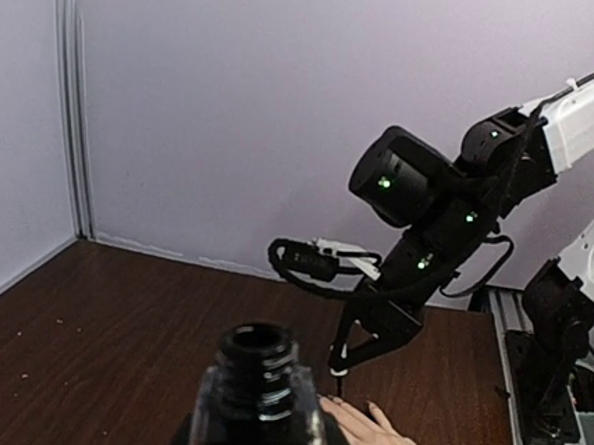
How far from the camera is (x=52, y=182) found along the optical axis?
0.745 metres

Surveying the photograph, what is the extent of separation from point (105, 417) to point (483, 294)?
0.576 metres

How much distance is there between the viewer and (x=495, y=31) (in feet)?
1.844

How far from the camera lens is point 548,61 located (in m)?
0.559

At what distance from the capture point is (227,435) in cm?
6.4

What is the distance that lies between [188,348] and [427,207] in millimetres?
338

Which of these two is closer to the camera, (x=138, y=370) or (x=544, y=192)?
(x=138, y=370)

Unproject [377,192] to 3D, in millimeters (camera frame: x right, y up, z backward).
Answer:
(66, 24, -381)

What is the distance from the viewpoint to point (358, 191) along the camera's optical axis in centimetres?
38.8

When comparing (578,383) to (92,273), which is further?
(92,273)

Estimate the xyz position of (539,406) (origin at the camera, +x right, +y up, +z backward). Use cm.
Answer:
(27.4, -20.8, -45.4)

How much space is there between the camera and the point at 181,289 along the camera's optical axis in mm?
673

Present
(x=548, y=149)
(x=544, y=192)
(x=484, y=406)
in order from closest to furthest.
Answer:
(x=548, y=149)
(x=484, y=406)
(x=544, y=192)

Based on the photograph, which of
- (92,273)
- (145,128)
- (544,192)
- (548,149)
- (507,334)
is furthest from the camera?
(145,128)

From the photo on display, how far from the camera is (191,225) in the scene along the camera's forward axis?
2.578 ft

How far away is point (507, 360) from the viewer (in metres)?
0.552

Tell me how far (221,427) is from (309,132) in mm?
635

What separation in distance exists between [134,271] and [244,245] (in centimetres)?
18.6

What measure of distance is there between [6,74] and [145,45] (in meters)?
0.229

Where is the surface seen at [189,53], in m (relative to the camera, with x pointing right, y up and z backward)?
(-0.162, 0.259, -0.673)

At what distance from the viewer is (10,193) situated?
2.121 ft

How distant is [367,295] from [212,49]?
458 mm

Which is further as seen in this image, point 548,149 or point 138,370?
point 138,370
